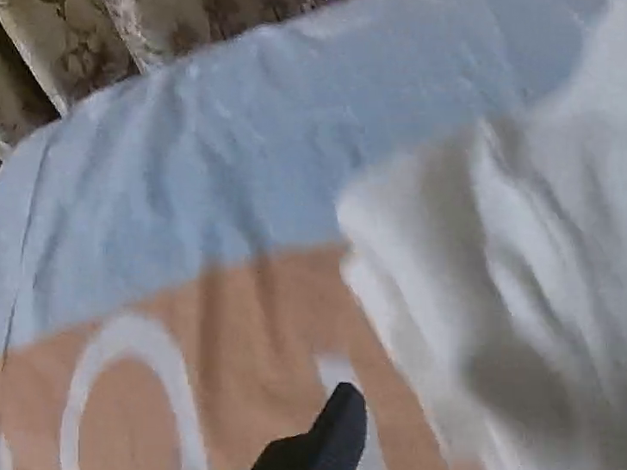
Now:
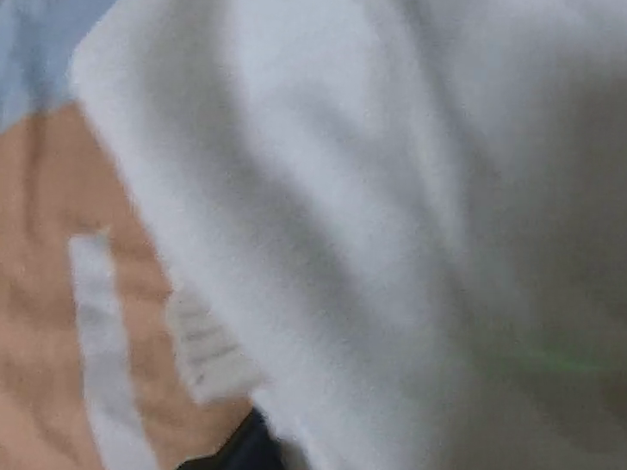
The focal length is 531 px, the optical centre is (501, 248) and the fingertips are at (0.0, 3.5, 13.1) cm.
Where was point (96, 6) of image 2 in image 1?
[292, 166]
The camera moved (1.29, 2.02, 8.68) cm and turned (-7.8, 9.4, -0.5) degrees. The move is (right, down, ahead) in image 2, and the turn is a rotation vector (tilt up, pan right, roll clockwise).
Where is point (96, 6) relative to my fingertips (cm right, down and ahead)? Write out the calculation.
Match in image 1: (292, 166)
Lens distortion: too large to triangulate
Estimated depth ≈ 16.5 cm
Right of the camera ≈ -17.9 cm
Down from the camera ≈ -10.7 cm
From the fingertips = (right, down, depth) - fingertips = (-17.9, -10.7, 16.5) - (0.0, 3.5, 13.1) = (-17.9, -14.2, 3.4) cm
Between the fingers? no
